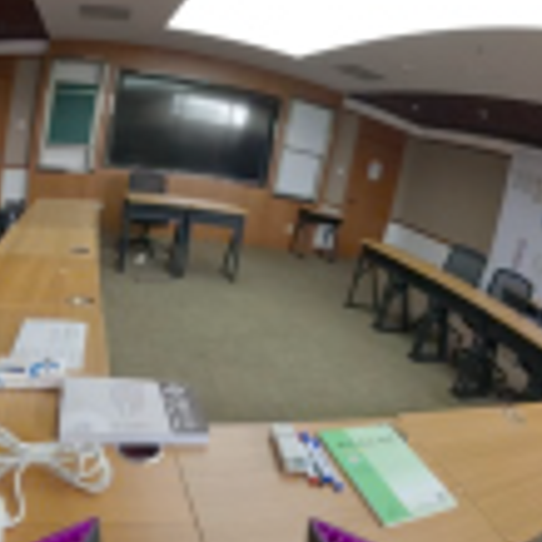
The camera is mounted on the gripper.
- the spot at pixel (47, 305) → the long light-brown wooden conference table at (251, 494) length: 0.9 meters.
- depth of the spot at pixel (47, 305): 1.2 meters.
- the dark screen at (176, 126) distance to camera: 5.6 meters.
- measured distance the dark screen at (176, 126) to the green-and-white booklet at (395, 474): 5.5 meters.
